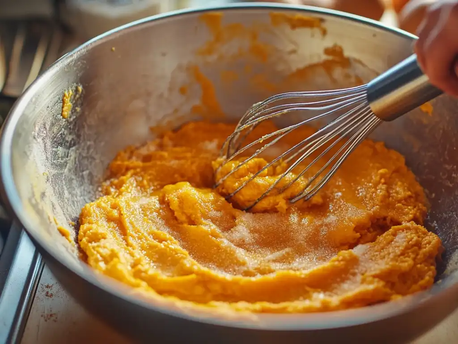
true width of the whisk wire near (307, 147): 7.0 centimetres
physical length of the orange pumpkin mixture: 24.2 centimetres
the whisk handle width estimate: 2.8 centimetres
